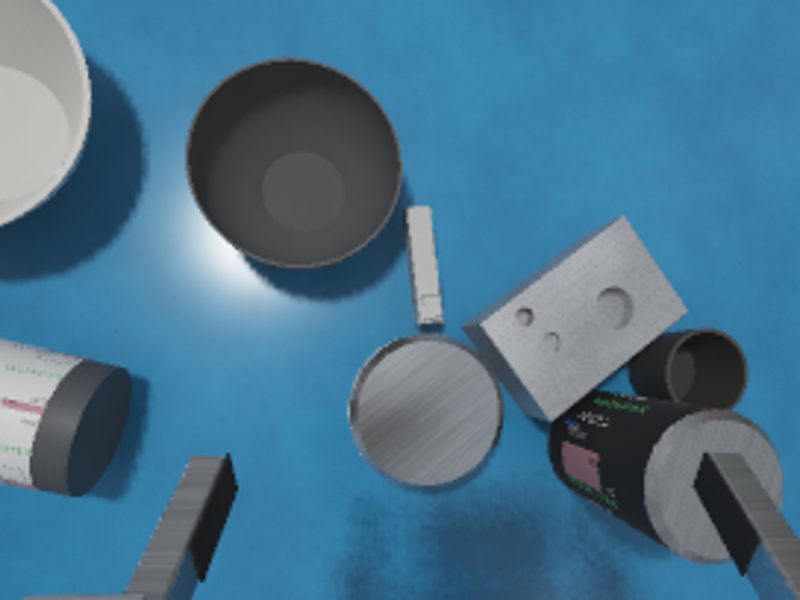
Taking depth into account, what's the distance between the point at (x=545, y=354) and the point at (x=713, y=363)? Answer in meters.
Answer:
0.12 meters
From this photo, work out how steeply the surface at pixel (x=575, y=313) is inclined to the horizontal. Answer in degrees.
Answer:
0°
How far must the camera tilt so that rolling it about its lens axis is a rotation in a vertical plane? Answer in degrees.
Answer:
82°
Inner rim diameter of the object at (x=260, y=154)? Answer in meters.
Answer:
0.10 meters
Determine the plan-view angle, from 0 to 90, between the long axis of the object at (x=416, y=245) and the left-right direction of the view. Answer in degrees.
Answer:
83°
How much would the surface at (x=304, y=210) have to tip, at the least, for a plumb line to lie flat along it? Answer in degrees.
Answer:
90°
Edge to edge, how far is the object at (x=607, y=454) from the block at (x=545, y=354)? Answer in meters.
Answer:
0.01 meters
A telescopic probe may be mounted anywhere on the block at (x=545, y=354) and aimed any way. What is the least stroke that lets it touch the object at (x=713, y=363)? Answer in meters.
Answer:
0.01 meters
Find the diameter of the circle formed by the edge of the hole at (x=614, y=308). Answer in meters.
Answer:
0.02 meters
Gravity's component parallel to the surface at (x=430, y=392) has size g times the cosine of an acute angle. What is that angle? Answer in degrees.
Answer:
90°
